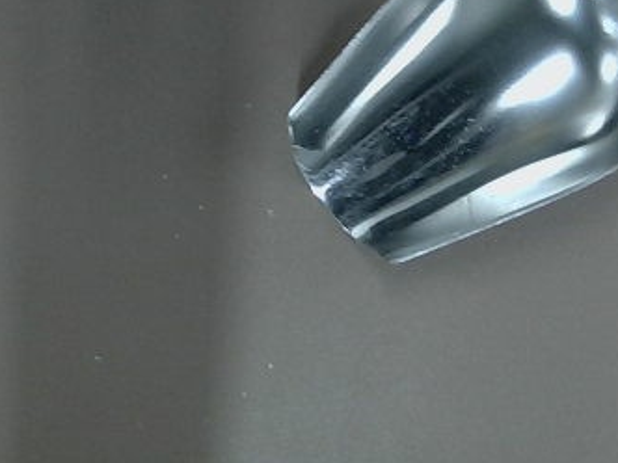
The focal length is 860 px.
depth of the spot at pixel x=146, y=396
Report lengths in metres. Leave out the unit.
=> 0.363
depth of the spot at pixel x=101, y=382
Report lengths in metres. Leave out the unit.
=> 0.364
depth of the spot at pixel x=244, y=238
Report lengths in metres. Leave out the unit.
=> 0.348
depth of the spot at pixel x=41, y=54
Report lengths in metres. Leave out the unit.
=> 0.342
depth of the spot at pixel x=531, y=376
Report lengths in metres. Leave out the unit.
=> 0.347
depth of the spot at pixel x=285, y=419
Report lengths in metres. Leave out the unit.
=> 0.360
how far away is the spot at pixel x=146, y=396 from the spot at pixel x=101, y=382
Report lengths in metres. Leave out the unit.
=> 0.019
